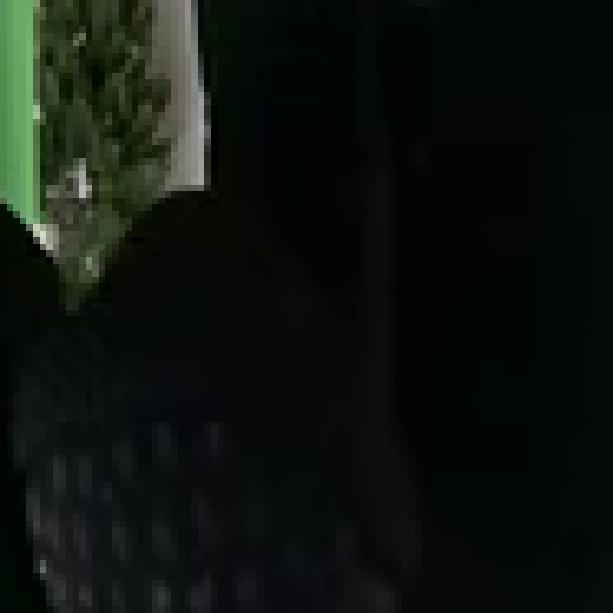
What distance separates pixel column 69, row 95 from the camera in m? Format: JSON Answer: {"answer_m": 1.98}
How much extra distance from the camera does pixel column 141, row 29 have compared with pixel column 23, row 95 in m? Format: JSON Answer: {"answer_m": 0.68}
How far off is pixel column 95, row 3 from whoever took this picture in m? Format: JSON Answer: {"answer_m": 2.00}
Where along the depth axis is pixel column 161, row 88, counting from the camera in m? Format: JSON Answer: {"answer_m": 2.07}
Depth reading at pixel column 62, row 69 in m? Format: JSON Answer: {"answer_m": 1.97}
